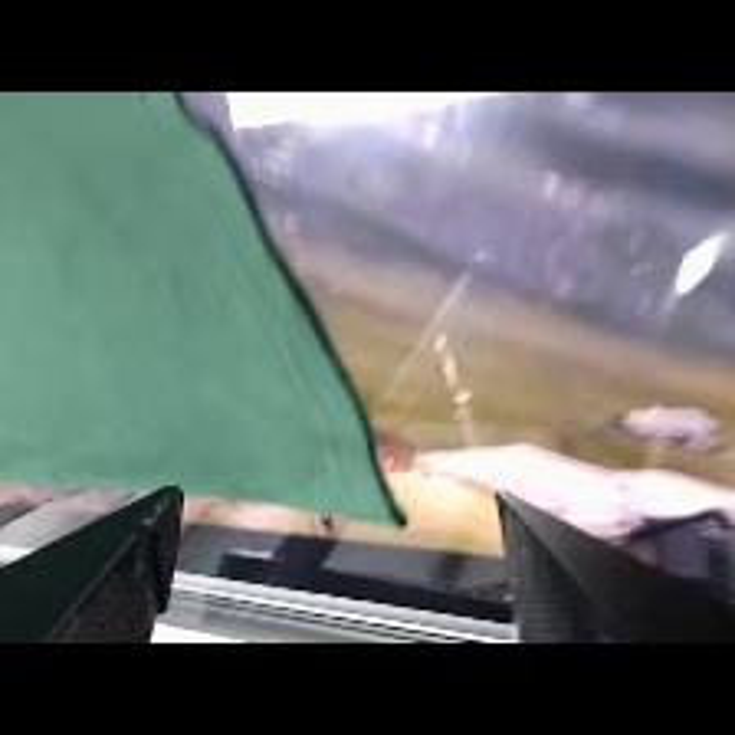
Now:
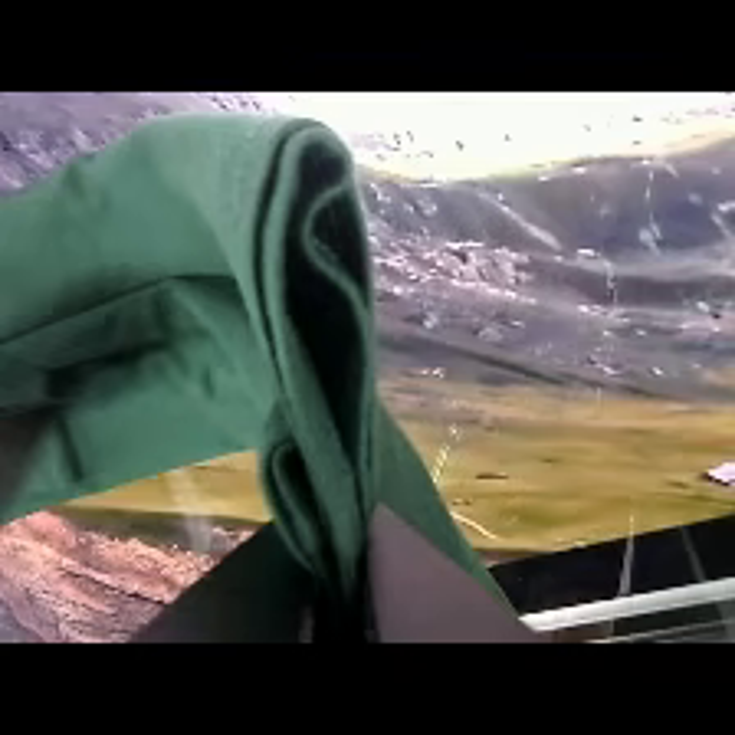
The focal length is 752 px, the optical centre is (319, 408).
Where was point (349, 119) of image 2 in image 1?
out of view
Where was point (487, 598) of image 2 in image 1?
on the gripper
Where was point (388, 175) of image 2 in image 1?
out of view
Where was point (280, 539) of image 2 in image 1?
on the gripper
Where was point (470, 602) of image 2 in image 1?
on the gripper
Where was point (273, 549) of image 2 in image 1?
on the gripper
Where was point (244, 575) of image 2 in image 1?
on the gripper
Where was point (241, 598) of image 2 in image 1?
on the gripper
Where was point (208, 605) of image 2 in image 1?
on the gripper
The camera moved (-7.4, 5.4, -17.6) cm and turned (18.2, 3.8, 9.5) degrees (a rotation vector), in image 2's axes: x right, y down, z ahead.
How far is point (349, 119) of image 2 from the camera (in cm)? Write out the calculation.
Same point in image 1: out of view, so can't triangulate
Estimated depth: about 38.2 cm
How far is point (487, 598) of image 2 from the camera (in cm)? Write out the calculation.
Same point in image 1: it moves with the camera, so can't triangulate
Estimated depth: about 11.2 cm
